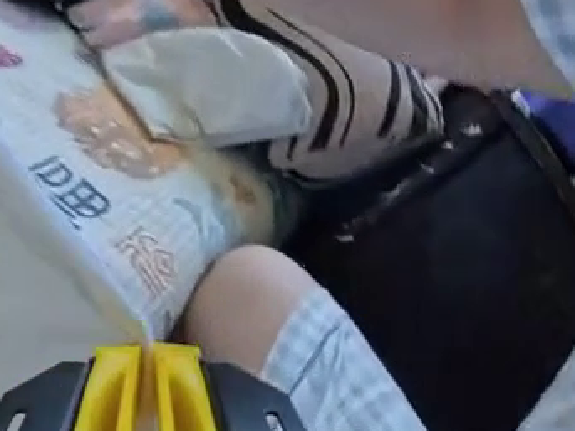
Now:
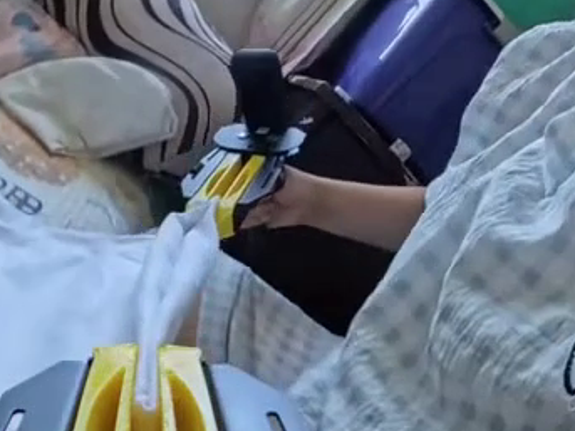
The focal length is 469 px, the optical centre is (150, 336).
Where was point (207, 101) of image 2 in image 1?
[352, 92]
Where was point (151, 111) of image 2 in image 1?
[278, 97]
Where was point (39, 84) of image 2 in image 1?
[154, 56]
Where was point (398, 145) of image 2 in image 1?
out of view
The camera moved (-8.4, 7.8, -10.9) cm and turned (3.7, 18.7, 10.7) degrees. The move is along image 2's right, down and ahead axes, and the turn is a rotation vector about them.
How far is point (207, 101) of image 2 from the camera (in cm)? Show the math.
Match in image 1: (352, 92)
Lens distortion: too large to triangulate
Depth by eye ≈ 78.1 cm
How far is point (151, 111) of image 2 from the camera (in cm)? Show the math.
Match in image 1: (278, 97)
Lens distortion: too large to triangulate
Depth by eye ≈ 73.4 cm
